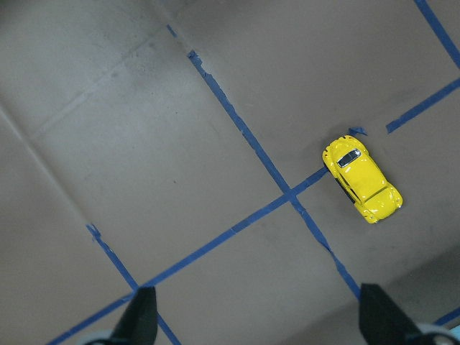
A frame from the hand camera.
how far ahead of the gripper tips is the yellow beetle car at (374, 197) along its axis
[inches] Approximately 8.3 in.
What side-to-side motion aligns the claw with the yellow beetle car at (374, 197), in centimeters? About 14.7 cm right.
